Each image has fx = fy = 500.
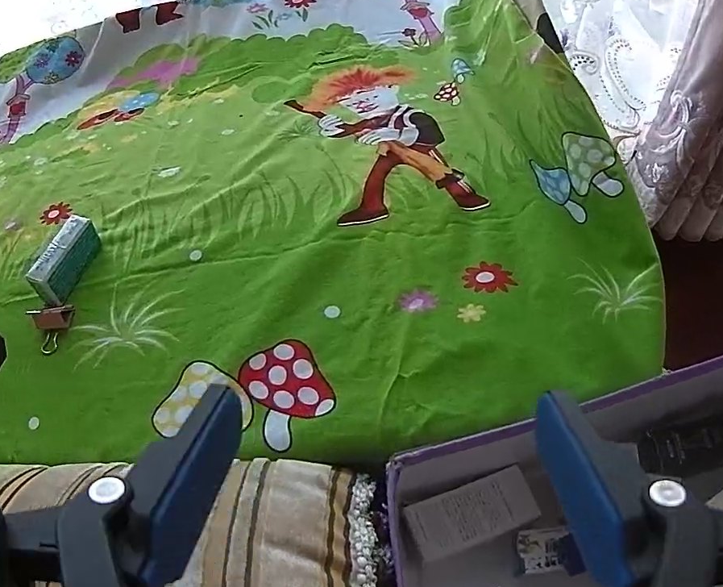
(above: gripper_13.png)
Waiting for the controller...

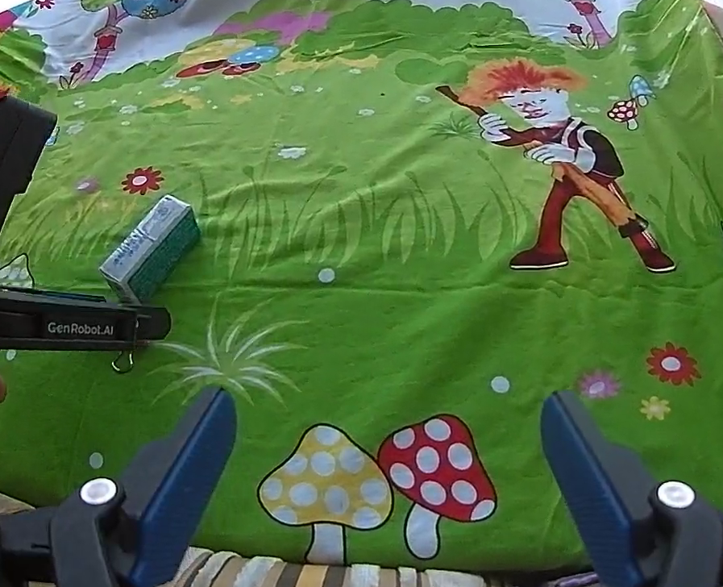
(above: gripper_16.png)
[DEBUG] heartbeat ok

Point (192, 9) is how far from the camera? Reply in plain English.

Maybe 534 mm.

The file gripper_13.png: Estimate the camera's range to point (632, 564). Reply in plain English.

The depth is 62 mm.

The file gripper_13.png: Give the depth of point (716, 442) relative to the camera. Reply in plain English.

297 mm or so.

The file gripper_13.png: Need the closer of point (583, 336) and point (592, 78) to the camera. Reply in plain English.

Point (583, 336) is in front.

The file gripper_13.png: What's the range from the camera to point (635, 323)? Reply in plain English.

Looks like 295 mm.

